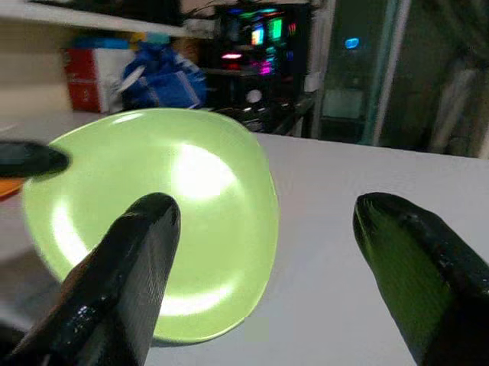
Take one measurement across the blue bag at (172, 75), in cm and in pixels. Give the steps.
Real size ≈ 27.6 cm
Edges: (123, 75), (204, 75)
Apparent size = 204 - 123 = 81 px
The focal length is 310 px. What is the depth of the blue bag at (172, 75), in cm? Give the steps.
Distance = focal length * real size / apparent size = 310 * 27.6 / 81 = 105.6 cm
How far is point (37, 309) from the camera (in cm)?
23.9
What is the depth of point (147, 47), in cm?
102.7
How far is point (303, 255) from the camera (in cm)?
30.9
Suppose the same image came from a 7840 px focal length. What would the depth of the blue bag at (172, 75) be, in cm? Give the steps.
Distance = focal length * real size / apparent size = 7840 * 27.6 / 81 = 2671.4 cm
